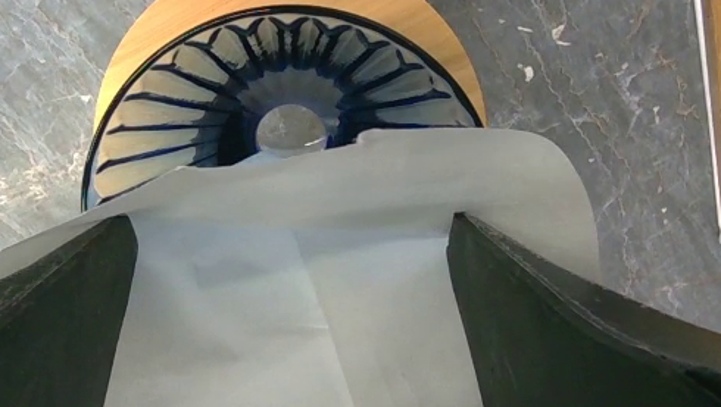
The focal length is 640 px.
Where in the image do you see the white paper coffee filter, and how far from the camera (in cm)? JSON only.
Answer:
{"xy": [309, 303], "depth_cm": 14.5}

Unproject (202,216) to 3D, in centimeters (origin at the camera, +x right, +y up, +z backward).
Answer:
(-3.5, -0.3, -13.7)

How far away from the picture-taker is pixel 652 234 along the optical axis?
38.6cm

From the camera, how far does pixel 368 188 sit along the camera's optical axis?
136mm

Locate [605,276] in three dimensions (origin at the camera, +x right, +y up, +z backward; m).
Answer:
(0.143, -0.043, -0.393)

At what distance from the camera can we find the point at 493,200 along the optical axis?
0.140m

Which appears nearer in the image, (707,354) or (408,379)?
(707,354)

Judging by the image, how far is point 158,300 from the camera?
5.52 inches

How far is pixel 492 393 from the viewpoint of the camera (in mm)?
126

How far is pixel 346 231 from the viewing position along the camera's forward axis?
14.1 centimetres

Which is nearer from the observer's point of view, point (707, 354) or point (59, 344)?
point (707, 354)

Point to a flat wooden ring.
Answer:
[161,37]

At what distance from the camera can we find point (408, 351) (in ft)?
0.479

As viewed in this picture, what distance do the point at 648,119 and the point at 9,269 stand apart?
13.26 inches

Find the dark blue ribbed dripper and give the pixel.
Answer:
(267,84)

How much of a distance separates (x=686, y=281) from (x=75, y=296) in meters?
0.380

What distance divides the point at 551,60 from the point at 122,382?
0.278 meters

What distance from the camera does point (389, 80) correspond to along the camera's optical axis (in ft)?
0.477

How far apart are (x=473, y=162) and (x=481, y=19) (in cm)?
21.4

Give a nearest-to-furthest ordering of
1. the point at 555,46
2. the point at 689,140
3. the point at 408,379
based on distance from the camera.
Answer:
the point at 408,379 < the point at 555,46 < the point at 689,140
